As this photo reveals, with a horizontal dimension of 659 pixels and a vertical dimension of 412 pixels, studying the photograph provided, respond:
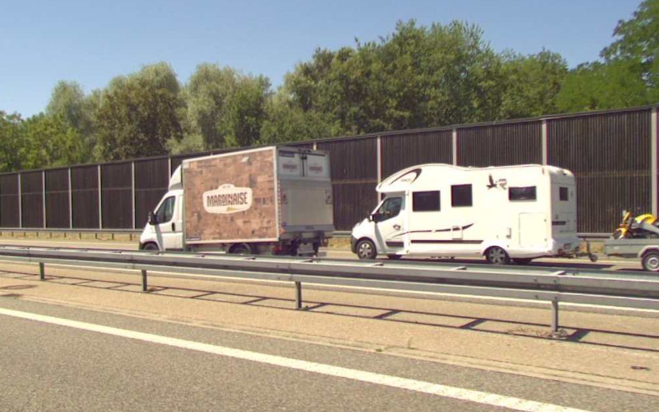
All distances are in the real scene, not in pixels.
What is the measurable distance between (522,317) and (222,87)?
2002 inches

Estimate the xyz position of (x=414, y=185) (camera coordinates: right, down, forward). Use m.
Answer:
(1.77, -0.42, 14.15)

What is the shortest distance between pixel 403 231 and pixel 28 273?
10668 millimetres

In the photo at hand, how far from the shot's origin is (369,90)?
44.7 meters

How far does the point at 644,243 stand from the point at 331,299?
9.03 m

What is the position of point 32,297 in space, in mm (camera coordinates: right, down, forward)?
(-5802, 1740, 12383)

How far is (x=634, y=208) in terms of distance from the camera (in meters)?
16.8

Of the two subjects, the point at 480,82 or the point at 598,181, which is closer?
the point at 598,181

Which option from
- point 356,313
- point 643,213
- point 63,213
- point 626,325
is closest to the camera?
point 626,325

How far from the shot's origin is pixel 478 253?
19193 millimetres

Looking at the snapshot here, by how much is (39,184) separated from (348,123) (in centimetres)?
2667

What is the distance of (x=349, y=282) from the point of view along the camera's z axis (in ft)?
31.2

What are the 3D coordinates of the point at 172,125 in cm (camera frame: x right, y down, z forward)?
(-1156, -578, 4772)

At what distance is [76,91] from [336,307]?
70827 millimetres

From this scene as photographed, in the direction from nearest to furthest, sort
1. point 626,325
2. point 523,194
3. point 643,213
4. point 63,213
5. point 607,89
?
point 626,325 → point 643,213 → point 523,194 → point 607,89 → point 63,213

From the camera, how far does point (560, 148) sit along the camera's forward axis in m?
27.8

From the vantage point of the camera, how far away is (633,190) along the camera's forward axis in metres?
16.8

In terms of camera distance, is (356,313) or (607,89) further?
(607,89)

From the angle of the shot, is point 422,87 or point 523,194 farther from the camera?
point 422,87

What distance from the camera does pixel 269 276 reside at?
34.0ft

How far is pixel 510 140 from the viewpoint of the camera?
29.0 meters

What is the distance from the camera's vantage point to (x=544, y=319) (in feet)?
30.4

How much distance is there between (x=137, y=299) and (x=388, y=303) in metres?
4.72
